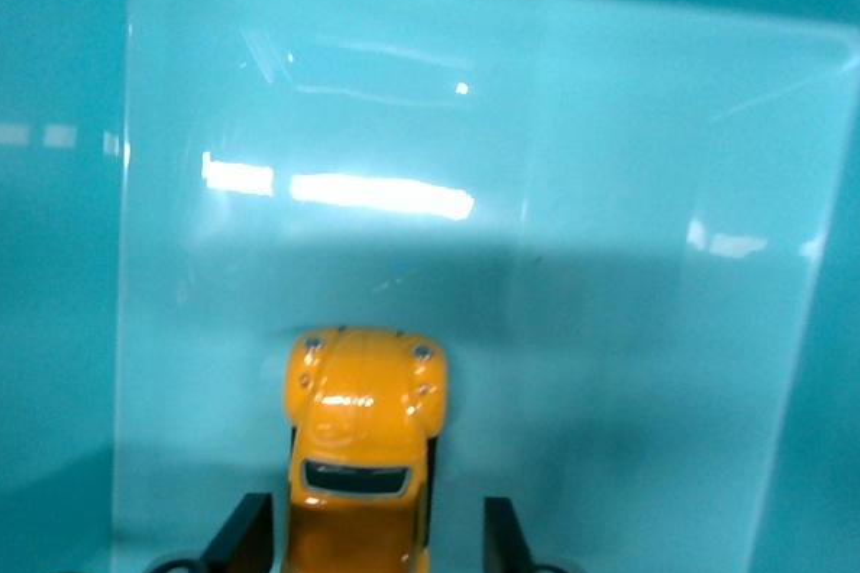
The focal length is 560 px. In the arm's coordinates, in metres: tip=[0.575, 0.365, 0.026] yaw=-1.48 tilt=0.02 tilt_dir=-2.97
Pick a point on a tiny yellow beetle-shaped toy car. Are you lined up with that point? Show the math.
Tiny yellow beetle-shaped toy car: pixel (358, 484)
Spot straight below the gripper: (377, 543)
Error right in the image ≈ -0.005 m
Error up in the image ≈ 0.021 m
Image right, in the arm's axes = (cos(yaw), sin(yaw)) = (cos(-1.48), sin(-1.48)) = (0.091, -0.996)
Image up, in the arm's axes = (-sin(yaw), cos(yaw)) = (0.996, 0.091)
Move = error right × image right + error up × image up = -0.005 × (0.091, -0.996) + 0.021 × (0.996, 0.091) = (0.020, 0.007) m
Goal = tip + move = (0.575, 0.365) + (0.020, 0.007) = (0.595, 0.372) m
Length of the move = √(0.020² + 0.007²) = 0.021 m
Lined up (within 0.02 m)? 0.021 ≥ 0.02, so no
